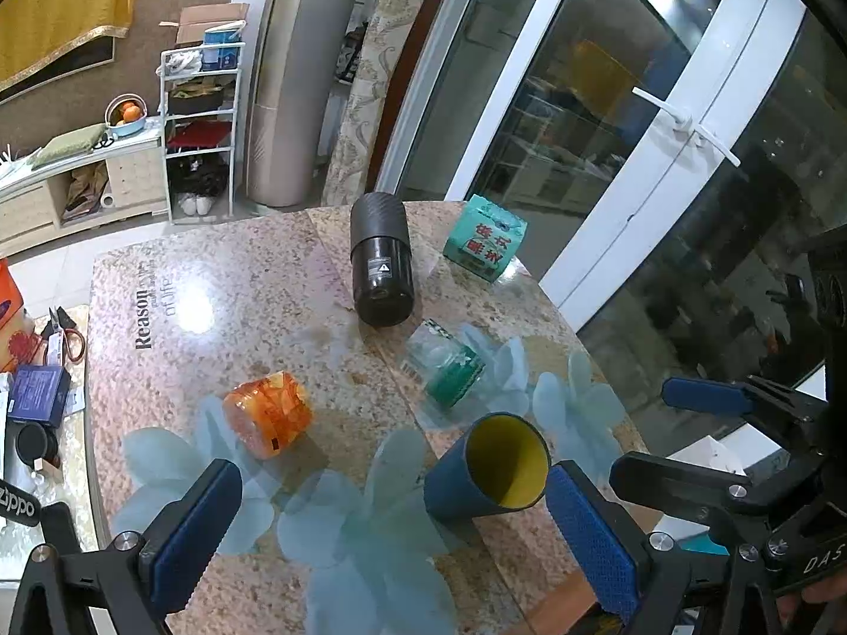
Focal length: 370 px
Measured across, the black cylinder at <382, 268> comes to 68 millimetres.
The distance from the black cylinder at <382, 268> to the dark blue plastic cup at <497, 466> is 233 millimetres.
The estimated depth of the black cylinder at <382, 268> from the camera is 385 millimetres.
